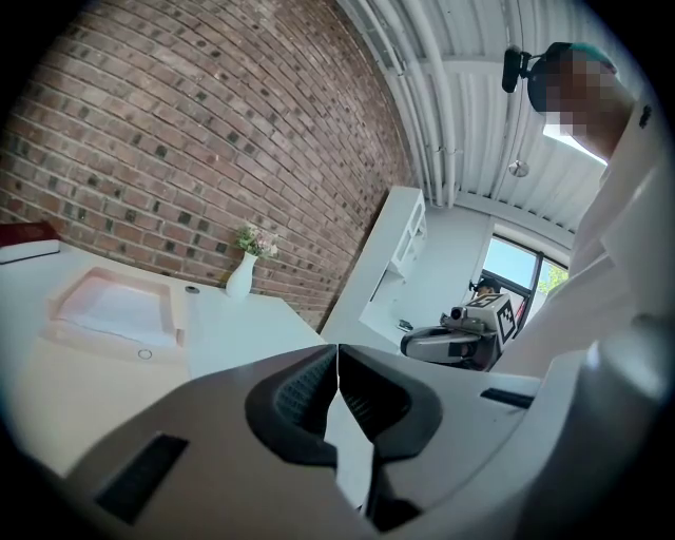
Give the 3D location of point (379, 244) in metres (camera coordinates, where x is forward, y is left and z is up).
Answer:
(1.365, -0.368, 0.208)

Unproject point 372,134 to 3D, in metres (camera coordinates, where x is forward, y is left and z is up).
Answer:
(1.048, -0.286, 1.072)

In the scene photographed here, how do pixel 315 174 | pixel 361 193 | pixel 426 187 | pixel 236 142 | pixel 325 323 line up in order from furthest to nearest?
1. pixel 426 187
2. pixel 325 323
3. pixel 361 193
4. pixel 315 174
5. pixel 236 142

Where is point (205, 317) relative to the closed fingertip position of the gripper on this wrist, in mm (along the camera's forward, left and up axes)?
(316, 442, -112)

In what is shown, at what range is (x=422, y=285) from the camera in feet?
7.460

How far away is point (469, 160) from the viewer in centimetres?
155.9

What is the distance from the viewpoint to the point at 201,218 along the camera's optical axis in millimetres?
522

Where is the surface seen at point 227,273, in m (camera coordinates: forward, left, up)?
(0.686, 0.531, -0.028)

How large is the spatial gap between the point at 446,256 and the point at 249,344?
104.79 inches

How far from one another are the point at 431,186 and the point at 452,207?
0.636 meters

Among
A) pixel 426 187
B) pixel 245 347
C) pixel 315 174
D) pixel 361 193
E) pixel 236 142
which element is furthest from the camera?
pixel 426 187

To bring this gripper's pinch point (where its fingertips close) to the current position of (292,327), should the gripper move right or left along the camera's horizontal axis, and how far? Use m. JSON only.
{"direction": "left", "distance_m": 0.215}

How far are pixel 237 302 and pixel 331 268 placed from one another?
78.7 centimetres

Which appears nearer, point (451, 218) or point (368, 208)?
point (368, 208)

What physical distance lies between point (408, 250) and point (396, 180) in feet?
2.571

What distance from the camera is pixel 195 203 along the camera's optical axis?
48.0 cm

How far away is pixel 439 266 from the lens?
2.212 metres

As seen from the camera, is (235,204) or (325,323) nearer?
(235,204)

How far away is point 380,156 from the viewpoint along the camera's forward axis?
1.222 meters

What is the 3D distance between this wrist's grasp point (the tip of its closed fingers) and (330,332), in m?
1.376

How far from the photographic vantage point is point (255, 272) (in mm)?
805

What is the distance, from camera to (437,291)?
215.0 cm

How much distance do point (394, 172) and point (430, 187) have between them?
0.940m

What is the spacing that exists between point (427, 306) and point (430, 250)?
879mm

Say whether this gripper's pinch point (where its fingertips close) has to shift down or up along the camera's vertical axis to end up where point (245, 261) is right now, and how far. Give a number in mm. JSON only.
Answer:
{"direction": "up", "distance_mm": 84}

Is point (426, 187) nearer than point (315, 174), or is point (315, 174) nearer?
point (315, 174)

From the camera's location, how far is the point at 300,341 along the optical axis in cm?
62.6
